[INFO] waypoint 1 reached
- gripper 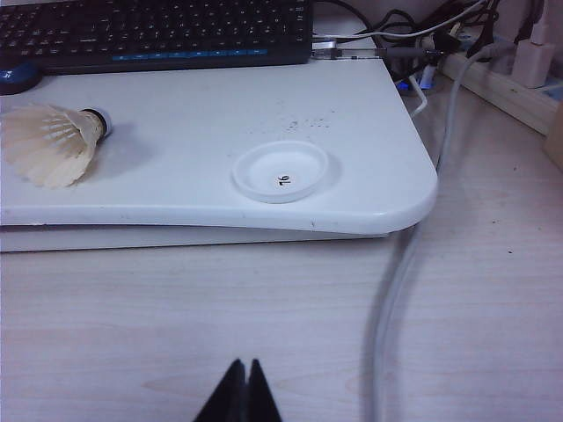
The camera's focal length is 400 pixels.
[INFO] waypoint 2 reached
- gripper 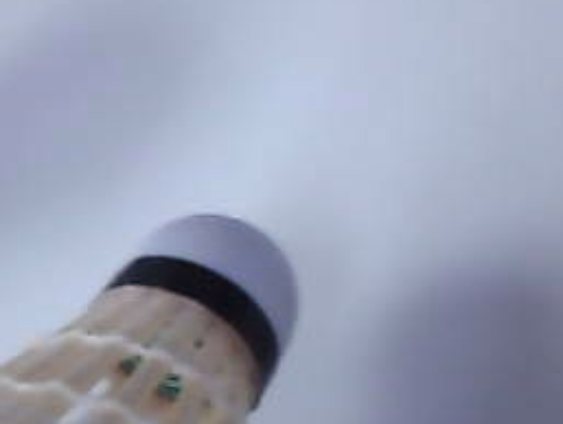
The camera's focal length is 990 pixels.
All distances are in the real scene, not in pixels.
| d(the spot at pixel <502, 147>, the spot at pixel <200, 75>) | 8 cm |
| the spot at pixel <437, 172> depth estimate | 19 cm |
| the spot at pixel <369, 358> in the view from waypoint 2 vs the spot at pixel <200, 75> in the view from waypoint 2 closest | the spot at pixel <369, 358> in the view from waypoint 2 |
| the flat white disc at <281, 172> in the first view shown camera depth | 29 cm |
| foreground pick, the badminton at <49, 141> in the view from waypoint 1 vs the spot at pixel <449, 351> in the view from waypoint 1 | the spot at pixel <449, 351> in the view from waypoint 1 |
